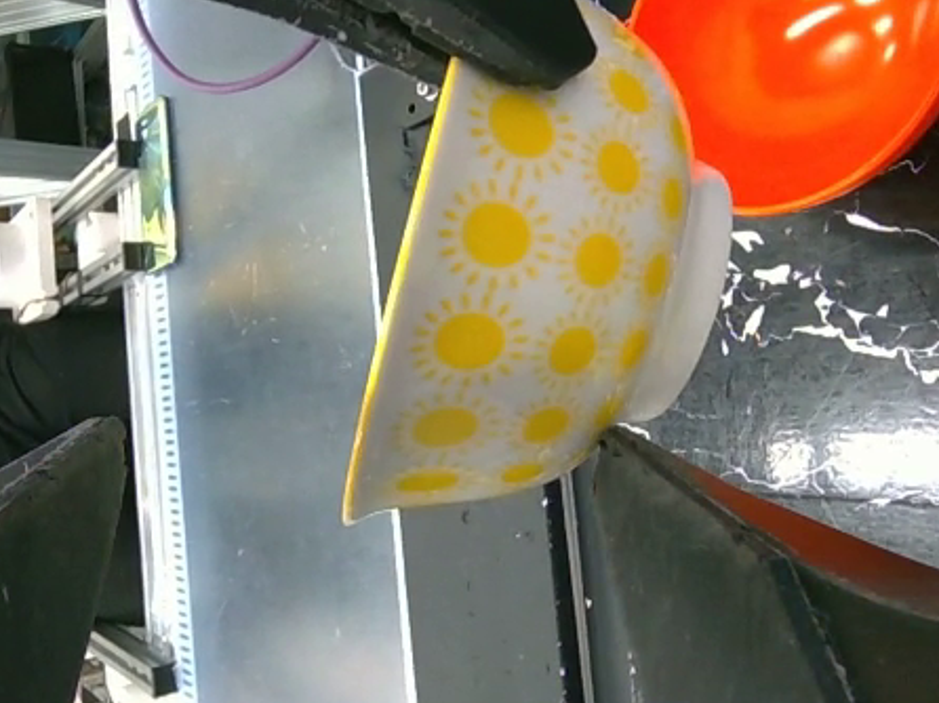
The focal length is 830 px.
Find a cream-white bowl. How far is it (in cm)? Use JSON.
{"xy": [556, 283], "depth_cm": 12.0}
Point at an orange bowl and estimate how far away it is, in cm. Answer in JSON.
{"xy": [809, 9], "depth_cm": 28.1}
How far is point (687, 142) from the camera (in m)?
0.134
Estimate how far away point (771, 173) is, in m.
0.277
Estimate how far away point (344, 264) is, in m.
0.559
